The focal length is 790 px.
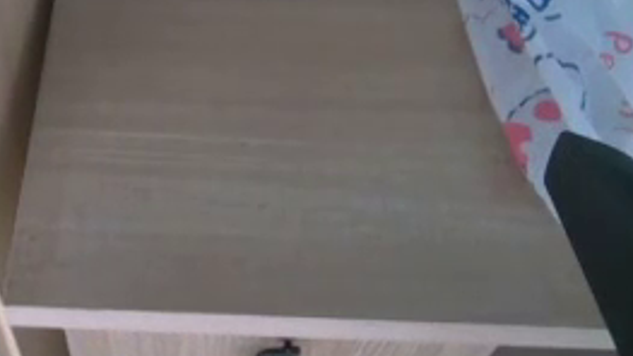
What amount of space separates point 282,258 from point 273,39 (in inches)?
7.13

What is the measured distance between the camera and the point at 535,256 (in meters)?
0.518

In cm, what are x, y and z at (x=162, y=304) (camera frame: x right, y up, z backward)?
(-8.9, -7.2, -45.1)

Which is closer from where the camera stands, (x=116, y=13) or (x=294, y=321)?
(x=294, y=321)

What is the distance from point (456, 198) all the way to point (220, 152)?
0.497 ft

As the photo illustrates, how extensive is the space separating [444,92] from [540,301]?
163 mm

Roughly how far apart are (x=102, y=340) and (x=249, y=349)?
9.7cm

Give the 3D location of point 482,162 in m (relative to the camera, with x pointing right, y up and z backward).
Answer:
(0.103, 0.010, -0.555)

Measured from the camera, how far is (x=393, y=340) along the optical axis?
0.535 metres

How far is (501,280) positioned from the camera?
0.503 m

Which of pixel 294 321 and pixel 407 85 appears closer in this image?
pixel 294 321

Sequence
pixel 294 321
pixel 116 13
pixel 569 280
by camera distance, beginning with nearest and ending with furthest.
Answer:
pixel 294 321 < pixel 569 280 < pixel 116 13

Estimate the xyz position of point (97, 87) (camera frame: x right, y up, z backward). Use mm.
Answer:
(-150, 62, -534)

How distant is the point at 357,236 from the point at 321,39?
166 millimetres

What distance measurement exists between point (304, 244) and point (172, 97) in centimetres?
13.9

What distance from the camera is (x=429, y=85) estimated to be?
58.8 centimetres

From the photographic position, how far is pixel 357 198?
51.9 centimetres

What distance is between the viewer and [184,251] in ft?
1.555

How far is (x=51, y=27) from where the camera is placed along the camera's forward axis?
22.01 inches

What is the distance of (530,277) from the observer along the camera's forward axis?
0.508 m

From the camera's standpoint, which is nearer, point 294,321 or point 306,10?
point 294,321

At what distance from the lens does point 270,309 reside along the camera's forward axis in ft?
1.516

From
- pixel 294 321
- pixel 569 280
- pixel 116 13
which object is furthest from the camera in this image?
pixel 116 13
